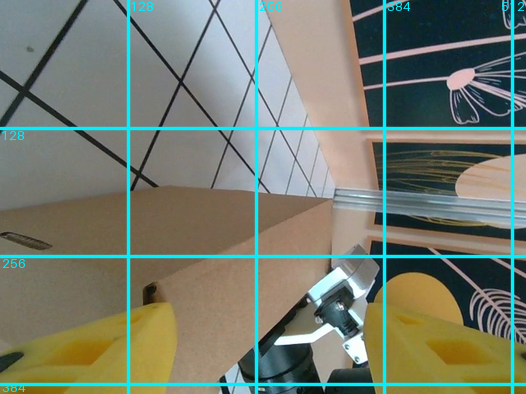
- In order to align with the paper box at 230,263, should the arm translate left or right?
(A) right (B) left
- (B) left
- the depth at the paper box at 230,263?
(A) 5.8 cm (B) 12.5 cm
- (B) 12.5 cm
